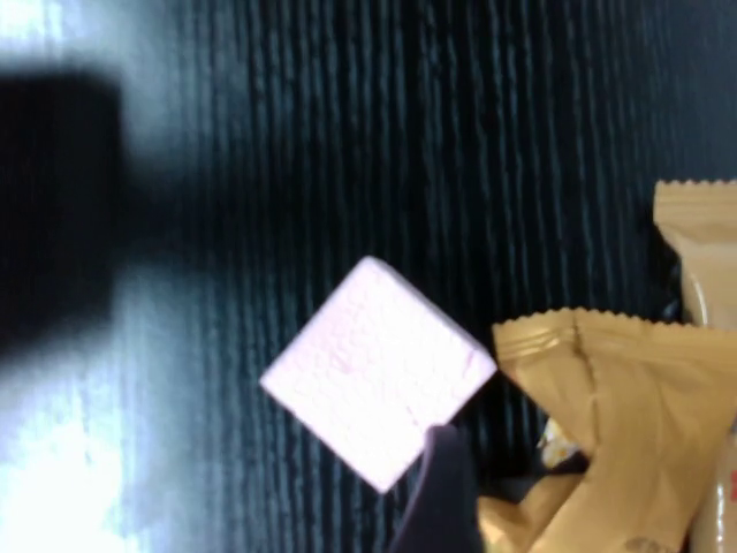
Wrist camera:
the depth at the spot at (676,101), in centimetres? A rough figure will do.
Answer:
18 centimetres
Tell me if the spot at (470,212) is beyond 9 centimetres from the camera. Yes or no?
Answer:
yes
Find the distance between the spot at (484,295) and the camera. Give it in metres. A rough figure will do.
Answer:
0.18 metres
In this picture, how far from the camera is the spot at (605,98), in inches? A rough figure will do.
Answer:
7 inches
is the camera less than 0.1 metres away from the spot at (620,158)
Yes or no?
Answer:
no
